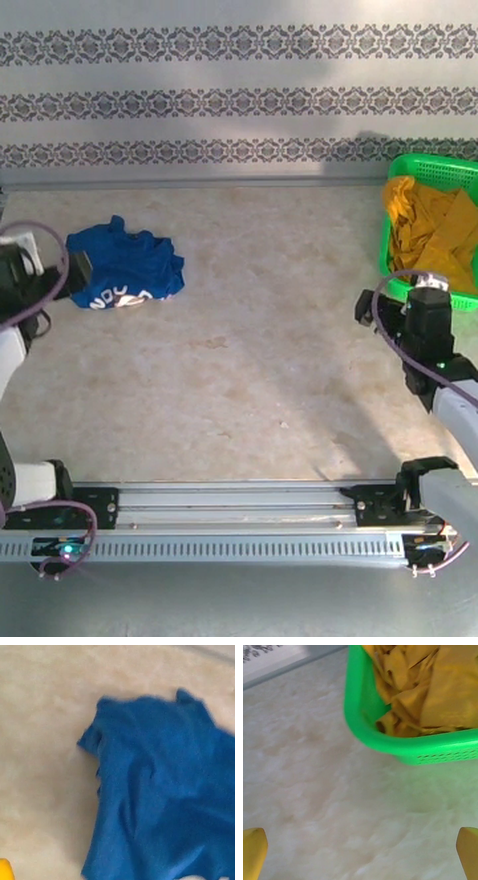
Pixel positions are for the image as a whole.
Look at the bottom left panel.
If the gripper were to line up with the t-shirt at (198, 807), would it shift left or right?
right
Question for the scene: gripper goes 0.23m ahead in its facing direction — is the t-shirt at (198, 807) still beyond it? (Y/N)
N
